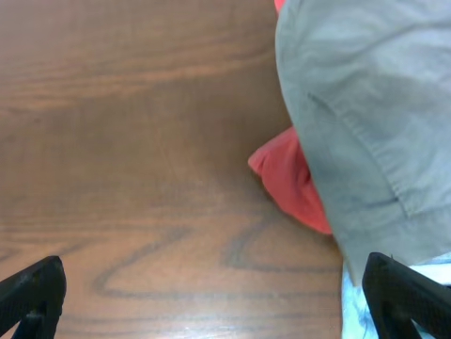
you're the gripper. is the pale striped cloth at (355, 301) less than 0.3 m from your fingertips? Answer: yes
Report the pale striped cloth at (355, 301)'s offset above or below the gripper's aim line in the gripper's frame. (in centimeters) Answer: down: 13.7 cm
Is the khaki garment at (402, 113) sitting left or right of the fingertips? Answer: right
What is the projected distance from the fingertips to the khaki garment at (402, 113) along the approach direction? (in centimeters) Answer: 19.7 cm
